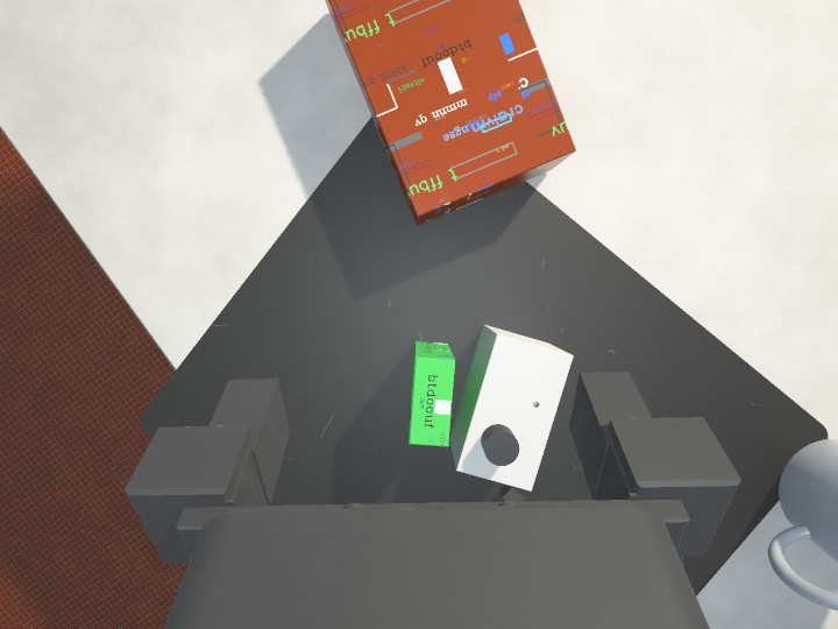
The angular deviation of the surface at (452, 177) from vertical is 90°.
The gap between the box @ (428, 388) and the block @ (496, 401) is 1 centimeter.
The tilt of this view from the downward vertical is 4°.
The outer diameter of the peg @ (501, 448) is 2 centimeters.
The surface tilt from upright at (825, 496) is 4°.
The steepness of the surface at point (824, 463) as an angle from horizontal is 85°.
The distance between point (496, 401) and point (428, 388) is 5 centimeters.
